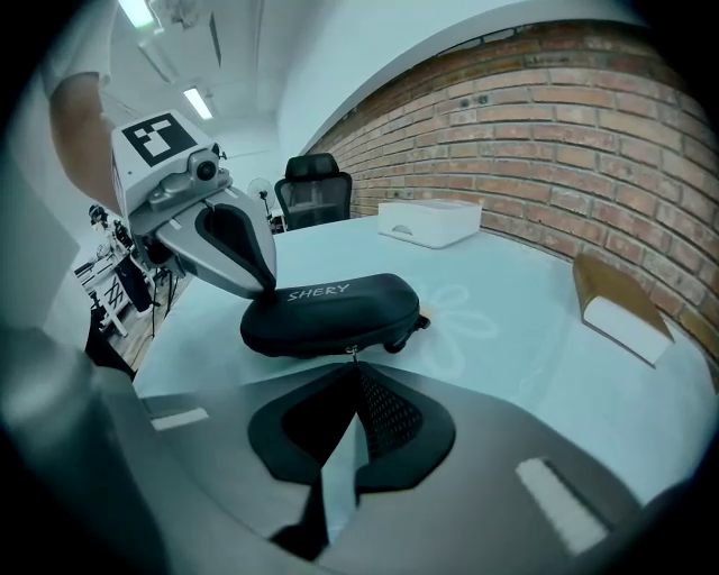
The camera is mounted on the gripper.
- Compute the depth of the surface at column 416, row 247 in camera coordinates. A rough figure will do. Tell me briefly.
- Maybe 14 inches.
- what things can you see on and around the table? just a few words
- black case, white box, book, office chair, gripper
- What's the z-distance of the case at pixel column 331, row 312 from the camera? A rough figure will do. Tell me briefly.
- 5 inches, roughly.
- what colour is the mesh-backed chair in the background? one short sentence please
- the chair is black.
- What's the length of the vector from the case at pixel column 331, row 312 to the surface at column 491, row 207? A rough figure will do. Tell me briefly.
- Looks like 24 inches.
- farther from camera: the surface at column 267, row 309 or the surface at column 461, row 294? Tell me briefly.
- Farther: the surface at column 461, row 294
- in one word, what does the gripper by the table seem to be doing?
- grasping
